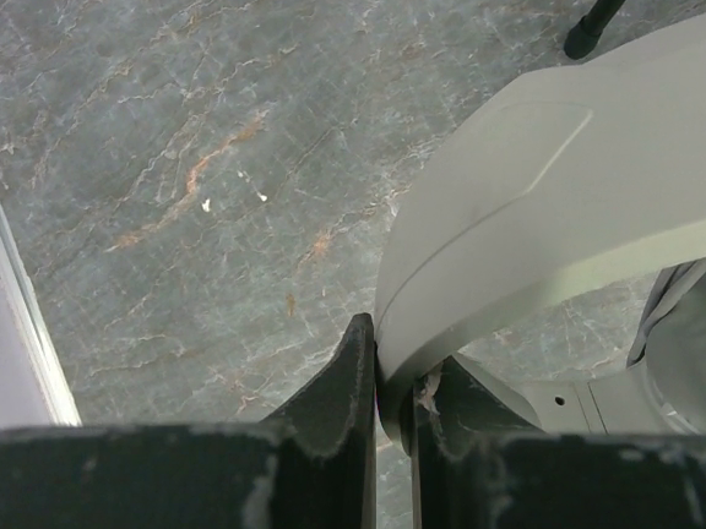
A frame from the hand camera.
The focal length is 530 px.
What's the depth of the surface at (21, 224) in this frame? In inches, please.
Roughly 18.6 in.
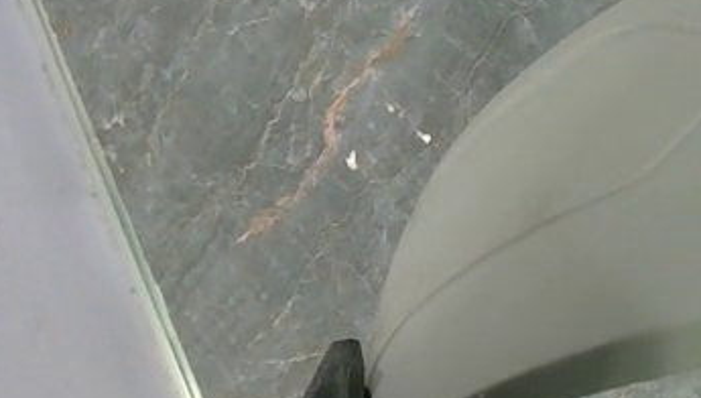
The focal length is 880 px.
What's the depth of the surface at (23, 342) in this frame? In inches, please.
Roughly 23.3 in.
